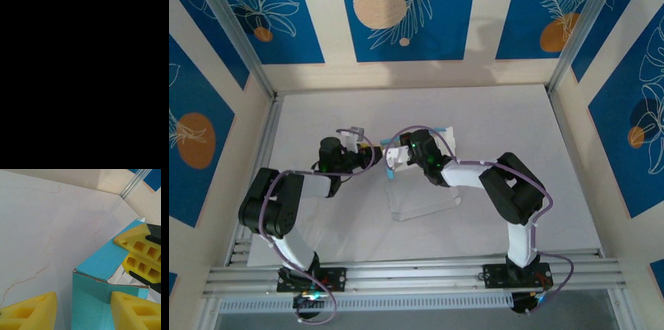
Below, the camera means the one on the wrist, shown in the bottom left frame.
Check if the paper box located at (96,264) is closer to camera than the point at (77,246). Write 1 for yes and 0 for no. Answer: 1
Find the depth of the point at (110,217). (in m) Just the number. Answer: 0.482
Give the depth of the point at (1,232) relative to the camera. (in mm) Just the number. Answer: 214
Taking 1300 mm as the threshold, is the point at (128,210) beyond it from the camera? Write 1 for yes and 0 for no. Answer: 0
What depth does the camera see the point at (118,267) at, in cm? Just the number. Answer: 10.8
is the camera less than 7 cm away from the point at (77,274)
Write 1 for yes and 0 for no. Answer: 0
